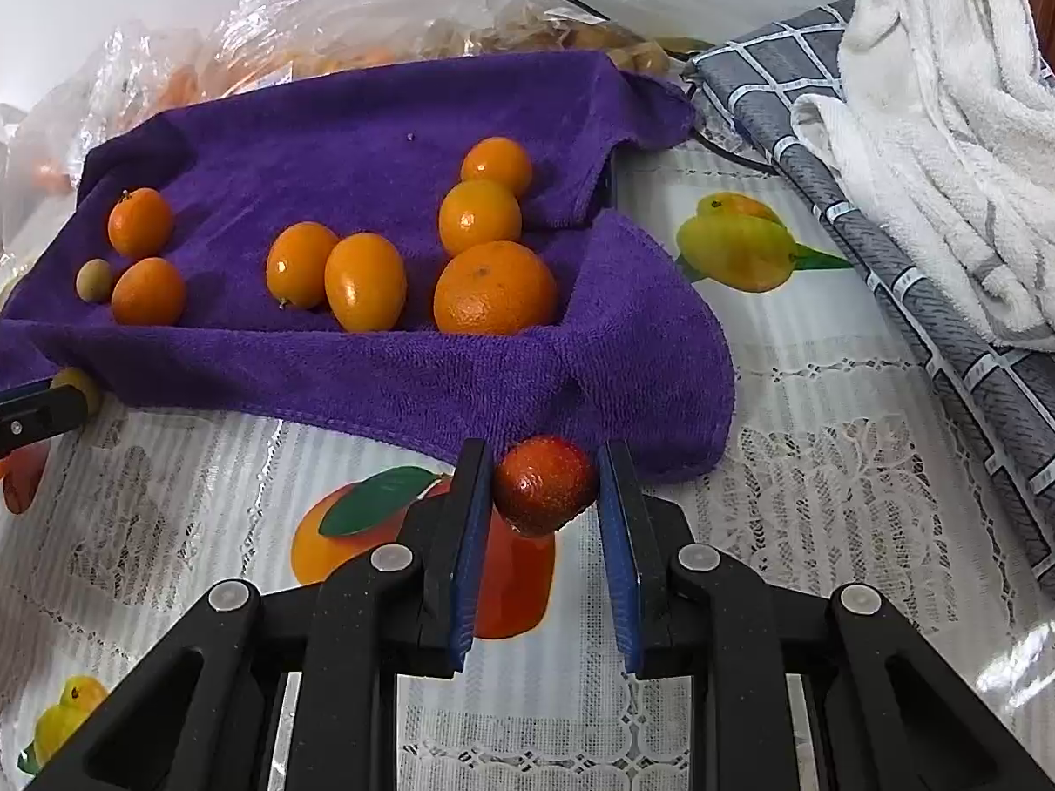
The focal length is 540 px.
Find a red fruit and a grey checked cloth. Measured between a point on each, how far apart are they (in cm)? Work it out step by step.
Red fruit: pixel (545, 483), depth: about 10.4 cm
Grey checked cloth: pixel (994, 388), depth: about 12.7 cm
Difference across the image: about 14.5 cm
Depth difference = 12.7 - 10.4 = 2.3 cm
Distance = sqrt(difference across the image^2 + depth difference^2) = sqrt(14.5^2 + 2.3^2) = 14.7 cm
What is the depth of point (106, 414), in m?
0.18
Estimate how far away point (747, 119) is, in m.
0.23
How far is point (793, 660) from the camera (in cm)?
6.0
